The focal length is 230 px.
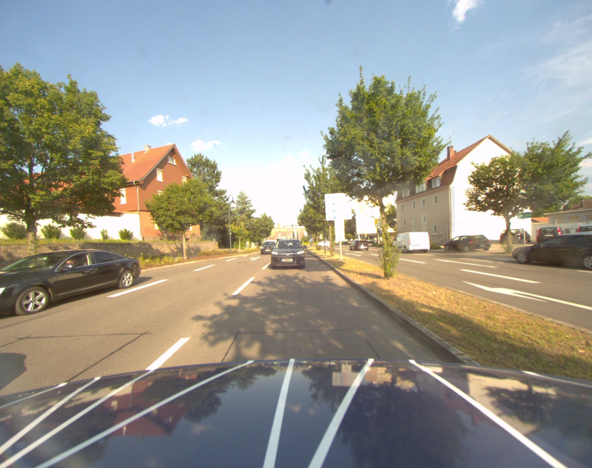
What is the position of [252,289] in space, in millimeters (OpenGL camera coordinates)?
(-1524, -1931, -7970)

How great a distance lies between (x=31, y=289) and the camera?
17.5 feet

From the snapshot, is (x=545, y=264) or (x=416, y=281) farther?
(x=545, y=264)

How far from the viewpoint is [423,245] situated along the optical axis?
796 inches

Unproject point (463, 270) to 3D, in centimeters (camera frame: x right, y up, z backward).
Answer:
(768, -169, -1076)

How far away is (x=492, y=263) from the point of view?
1287 centimetres

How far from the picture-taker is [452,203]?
2703cm

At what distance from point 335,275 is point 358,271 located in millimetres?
1075

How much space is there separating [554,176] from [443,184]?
48.1ft

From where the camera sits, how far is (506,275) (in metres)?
9.11

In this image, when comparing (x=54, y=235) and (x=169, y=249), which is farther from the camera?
(x=169, y=249)

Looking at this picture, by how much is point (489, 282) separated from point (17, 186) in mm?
17702

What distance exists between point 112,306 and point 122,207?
25306 millimetres

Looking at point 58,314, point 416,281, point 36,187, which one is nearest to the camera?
point 58,314

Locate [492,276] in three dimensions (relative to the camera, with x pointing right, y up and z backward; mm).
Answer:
(7460, -1635, -8918)

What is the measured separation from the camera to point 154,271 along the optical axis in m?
13.7

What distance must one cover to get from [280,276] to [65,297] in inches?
286

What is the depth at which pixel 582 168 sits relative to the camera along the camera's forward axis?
13.3 meters

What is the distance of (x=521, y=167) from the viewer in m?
16.8

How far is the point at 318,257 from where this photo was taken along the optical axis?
1905cm

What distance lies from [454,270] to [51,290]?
47.7 feet

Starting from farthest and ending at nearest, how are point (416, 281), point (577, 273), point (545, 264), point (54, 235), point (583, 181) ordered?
point (54, 235), point (583, 181), point (545, 264), point (577, 273), point (416, 281)

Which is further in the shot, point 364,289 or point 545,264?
point 545,264
